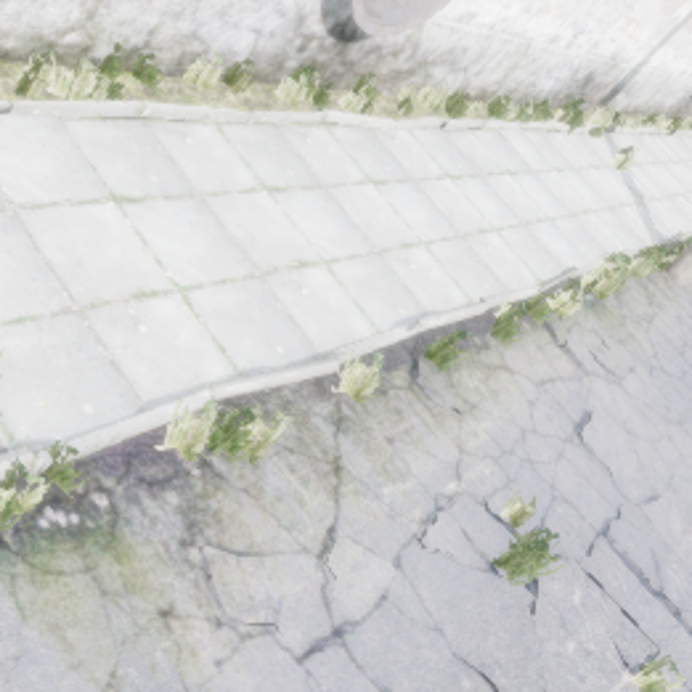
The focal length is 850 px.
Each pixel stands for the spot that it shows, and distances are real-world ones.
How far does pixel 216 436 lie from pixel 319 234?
11.2 ft

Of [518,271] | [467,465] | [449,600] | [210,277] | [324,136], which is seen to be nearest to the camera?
[449,600]

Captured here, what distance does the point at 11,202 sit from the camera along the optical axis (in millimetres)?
6307

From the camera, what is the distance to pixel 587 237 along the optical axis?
13.8m

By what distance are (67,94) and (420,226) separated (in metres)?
4.48

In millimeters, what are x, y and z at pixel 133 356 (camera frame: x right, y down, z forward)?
(-1536, 65, 6087)

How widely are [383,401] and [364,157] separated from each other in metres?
4.19

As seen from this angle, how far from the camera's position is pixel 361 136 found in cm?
1099

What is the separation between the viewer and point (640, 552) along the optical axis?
8.40 m

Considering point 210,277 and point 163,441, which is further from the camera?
point 210,277

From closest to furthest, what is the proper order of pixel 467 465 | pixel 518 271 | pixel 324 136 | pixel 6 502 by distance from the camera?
pixel 6 502 → pixel 467 465 → pixel 324 136 → pixel 518 271

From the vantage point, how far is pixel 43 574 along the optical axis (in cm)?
466

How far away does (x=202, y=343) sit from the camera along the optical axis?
6.62 metres

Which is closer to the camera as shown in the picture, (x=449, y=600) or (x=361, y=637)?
(x=361, y=637)

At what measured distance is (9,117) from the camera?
22.5 feet

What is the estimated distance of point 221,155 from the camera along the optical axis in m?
8.58

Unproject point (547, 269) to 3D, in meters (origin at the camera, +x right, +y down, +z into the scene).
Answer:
(2.80, -1.10, 11.88)

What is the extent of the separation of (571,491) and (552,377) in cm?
173

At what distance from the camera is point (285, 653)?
5288mm

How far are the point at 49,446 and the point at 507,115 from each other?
1157 centimetres

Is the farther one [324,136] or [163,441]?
[324,136]

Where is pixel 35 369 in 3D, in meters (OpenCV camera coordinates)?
(-2.03, 0.15, 5.49)

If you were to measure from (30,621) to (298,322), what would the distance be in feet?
12.2
